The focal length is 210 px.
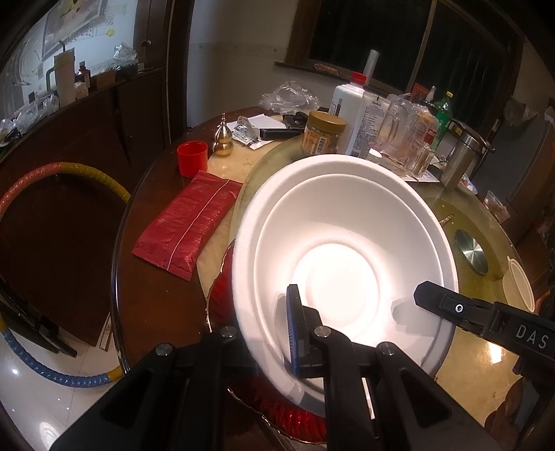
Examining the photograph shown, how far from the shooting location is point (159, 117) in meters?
1.067

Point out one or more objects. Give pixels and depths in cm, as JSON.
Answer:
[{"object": "red packet", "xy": [187, 226], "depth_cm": 24.1}, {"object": "plain white bowl", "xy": [343, 257], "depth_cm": 15.0}]

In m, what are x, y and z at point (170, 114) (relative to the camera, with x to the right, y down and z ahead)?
(-0.755, -0.871, 1.235)

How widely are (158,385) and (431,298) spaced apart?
15.1 centimetres

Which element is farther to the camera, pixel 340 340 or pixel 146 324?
pixel 146 324

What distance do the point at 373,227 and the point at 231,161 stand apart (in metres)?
0.305

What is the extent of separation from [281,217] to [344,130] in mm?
301

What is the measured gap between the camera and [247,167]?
0.369 metres

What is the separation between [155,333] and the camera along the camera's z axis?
0.555 ft

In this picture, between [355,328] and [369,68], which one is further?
[369,68]

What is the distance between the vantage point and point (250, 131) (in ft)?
1.356

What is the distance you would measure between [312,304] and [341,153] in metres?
0.307

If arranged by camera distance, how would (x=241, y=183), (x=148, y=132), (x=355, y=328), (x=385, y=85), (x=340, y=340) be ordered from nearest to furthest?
(x=340, y=340) < (x=355, y=328) < (x=241, y=183) < (x=148, y=132) < (x=385, y=85)

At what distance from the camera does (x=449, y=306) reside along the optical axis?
0.092 meters

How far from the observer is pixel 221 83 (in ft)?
4.232

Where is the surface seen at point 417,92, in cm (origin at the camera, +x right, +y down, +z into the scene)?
(105.9, -105.9, 106.4)

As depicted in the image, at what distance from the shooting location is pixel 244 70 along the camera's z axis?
3.932ft

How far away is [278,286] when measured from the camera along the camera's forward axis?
12.0cm
